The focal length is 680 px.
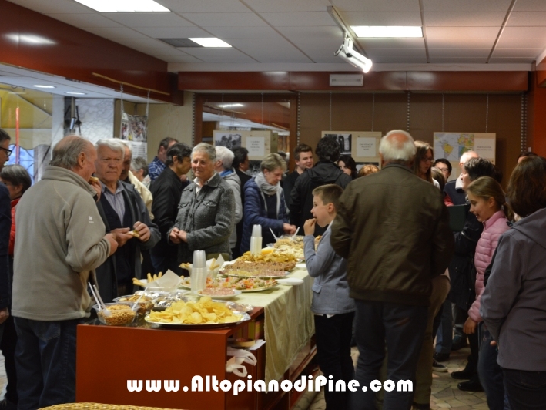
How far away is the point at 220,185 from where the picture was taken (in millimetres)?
4881

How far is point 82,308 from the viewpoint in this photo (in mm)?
3318

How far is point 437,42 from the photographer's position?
25.8 feet

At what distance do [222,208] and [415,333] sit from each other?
1881 millimetres

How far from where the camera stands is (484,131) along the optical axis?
9.88m

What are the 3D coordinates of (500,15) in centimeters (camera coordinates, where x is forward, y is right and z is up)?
(641, 214, 178)

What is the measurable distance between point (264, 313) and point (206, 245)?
140 cm

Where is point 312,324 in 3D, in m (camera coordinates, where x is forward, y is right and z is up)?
(4.83, 0.28, -0.85)

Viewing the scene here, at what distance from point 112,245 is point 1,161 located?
4.09 feet

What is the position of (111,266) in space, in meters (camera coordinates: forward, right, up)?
(3.99, -0.95, -0.36)

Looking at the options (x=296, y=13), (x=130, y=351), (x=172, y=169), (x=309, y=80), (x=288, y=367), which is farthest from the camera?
(x=309, y=80)

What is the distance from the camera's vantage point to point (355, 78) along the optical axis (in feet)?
31.7

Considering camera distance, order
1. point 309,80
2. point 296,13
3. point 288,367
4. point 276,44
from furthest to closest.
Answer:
point 309,80, point 276,44, point 296,13, point 288,367

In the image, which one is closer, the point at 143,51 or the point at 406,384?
the point at 406,384

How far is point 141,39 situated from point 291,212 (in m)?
3.38

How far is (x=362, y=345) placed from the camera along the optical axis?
139 inches

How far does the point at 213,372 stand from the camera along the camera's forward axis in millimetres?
2911

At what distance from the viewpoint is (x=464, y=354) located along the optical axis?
619 centimetres

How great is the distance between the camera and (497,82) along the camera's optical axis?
9336 mm

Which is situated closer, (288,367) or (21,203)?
(21,203)

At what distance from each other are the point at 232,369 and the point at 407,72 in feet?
24.5

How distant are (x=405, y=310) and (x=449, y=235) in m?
0.44

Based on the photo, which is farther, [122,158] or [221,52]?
[221,52]
